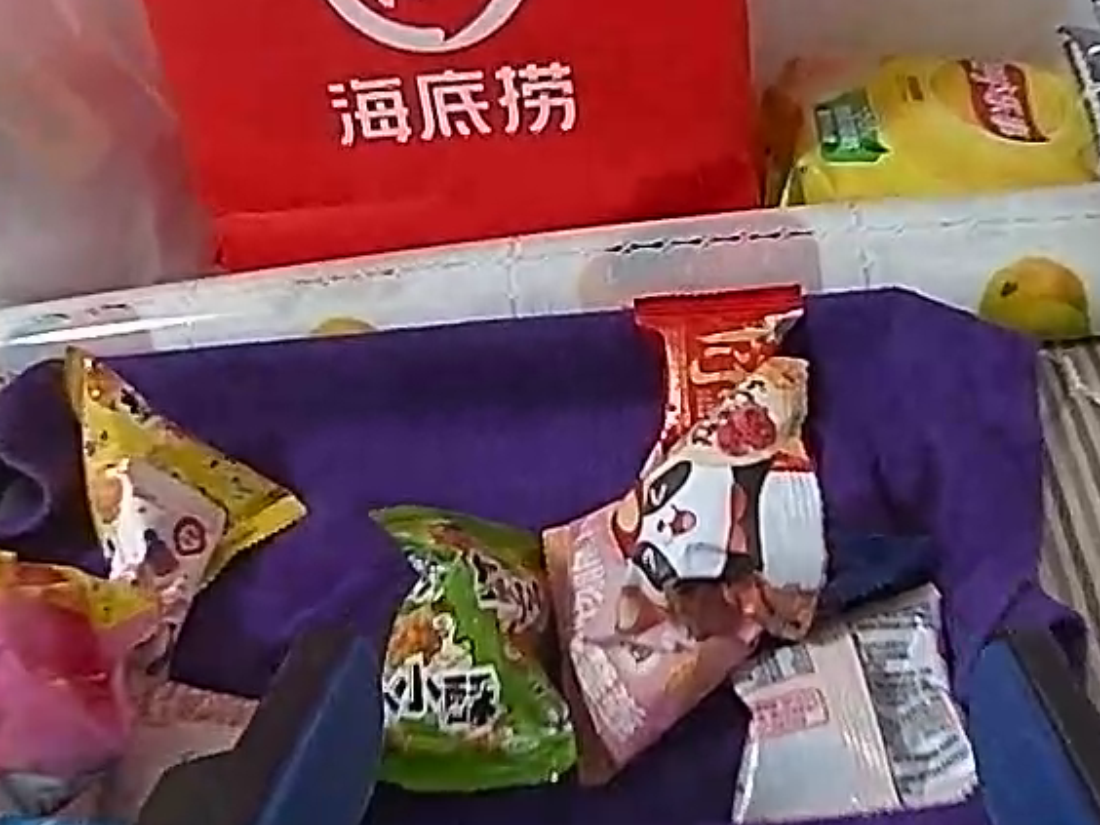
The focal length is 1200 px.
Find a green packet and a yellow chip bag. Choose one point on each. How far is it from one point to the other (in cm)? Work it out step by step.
Green packet: at (474, 716), depth ≈ 27.9 cm
Yellow chip bag: at (170, 506), depth ≈ 34.9 cm
Difference across the image ≈ 11.6 cm
Depth difference = 34.9 - 27.9 = 7.0 cm
Distance = sqrt(difference across the image^2 + depth difference^2) = sqrt(11.6^2 + 7.0^2) = 13.5 cm
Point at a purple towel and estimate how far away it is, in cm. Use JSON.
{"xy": [517, 418], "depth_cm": 40.9}
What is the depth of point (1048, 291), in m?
0.411
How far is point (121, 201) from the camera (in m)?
0.468
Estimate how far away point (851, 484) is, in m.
0.371
